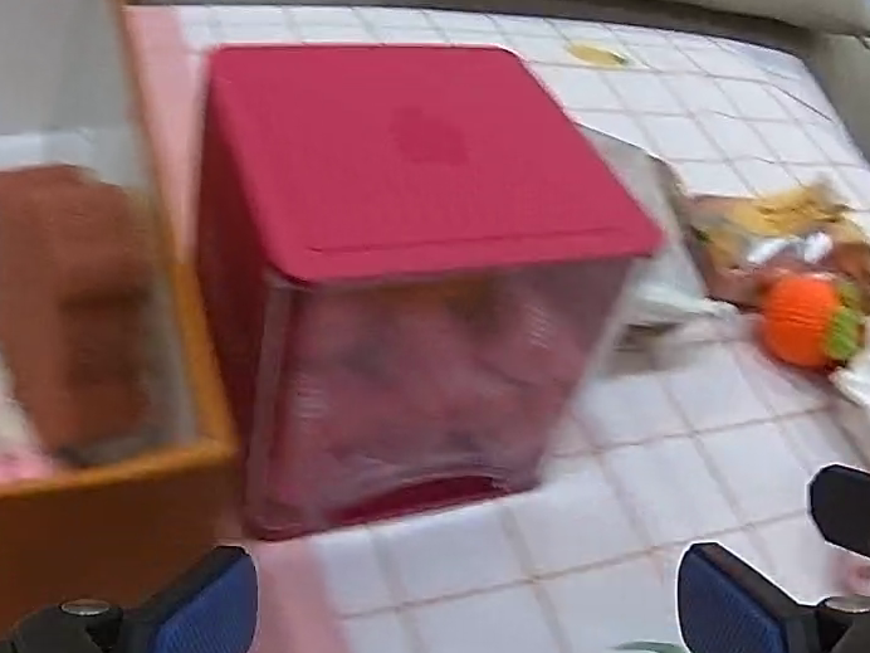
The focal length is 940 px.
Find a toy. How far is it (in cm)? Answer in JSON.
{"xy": [815, 325], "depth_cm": 41.2}
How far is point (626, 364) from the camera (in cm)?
40.7
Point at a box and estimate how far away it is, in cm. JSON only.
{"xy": [416, 252], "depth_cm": 24.1}
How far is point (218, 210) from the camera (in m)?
0.272
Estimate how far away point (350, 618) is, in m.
0.290
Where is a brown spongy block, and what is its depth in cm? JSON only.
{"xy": [68, 240], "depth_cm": 22.9}
